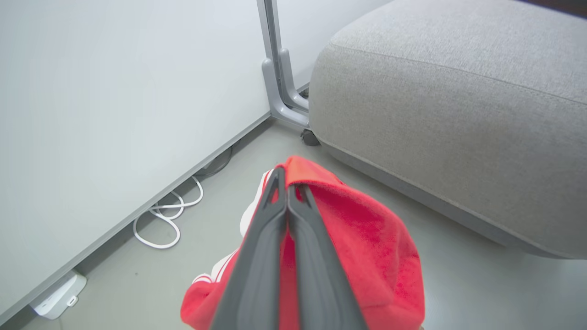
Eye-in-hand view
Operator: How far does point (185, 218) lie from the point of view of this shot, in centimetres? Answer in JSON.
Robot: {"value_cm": 58.2}
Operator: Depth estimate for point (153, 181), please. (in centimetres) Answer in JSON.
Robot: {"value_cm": 52.0}
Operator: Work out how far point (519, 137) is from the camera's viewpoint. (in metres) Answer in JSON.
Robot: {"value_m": 0.269}
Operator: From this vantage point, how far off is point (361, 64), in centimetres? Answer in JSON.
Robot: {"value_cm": 38.6}
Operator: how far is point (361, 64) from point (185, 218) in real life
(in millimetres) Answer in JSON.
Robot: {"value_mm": 547}
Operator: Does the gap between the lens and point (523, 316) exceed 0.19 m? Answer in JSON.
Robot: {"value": true}
